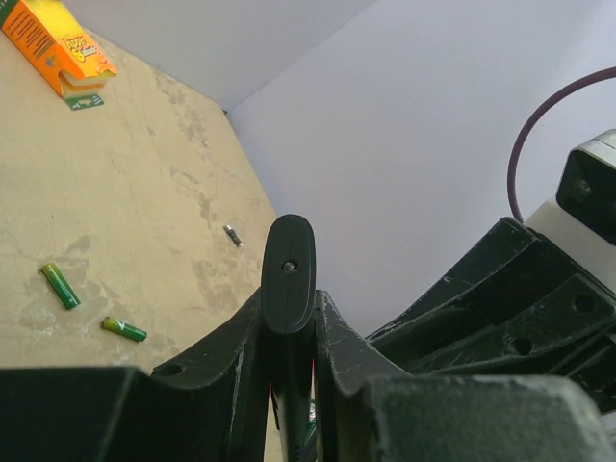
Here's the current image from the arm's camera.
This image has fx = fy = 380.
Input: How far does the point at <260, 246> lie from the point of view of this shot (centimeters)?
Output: ~71.8 centimeters
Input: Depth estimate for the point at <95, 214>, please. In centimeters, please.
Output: ~40.1 centimeters
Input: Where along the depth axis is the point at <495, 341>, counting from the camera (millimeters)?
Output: ~172 millimeters
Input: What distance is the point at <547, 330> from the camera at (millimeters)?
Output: ~166 millimeters
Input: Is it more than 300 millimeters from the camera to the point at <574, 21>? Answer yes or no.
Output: yes
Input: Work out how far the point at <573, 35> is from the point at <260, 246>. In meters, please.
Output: ~0.738 meters
